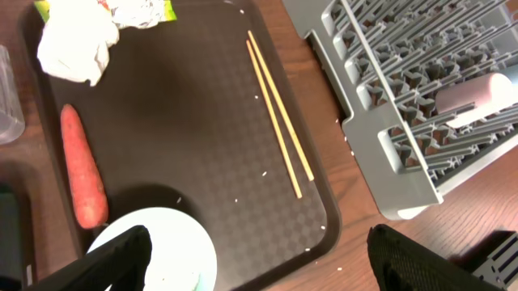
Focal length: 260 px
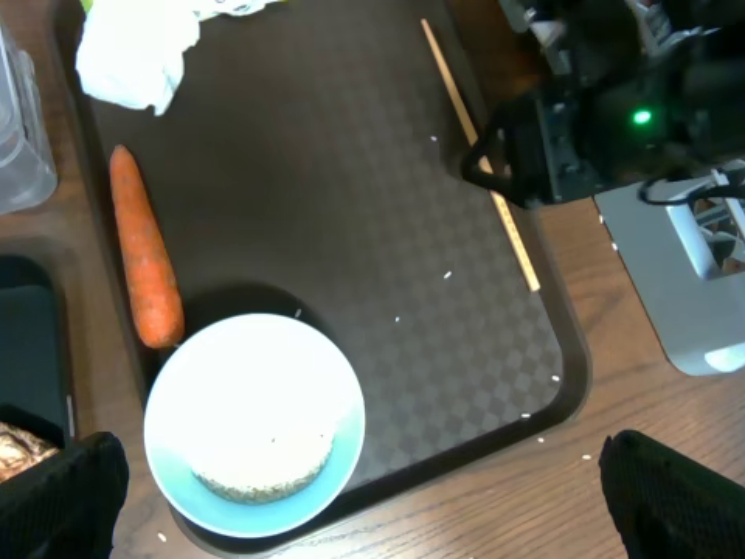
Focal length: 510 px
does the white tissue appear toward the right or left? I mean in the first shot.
Left.

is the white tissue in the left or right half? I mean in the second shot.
Left.

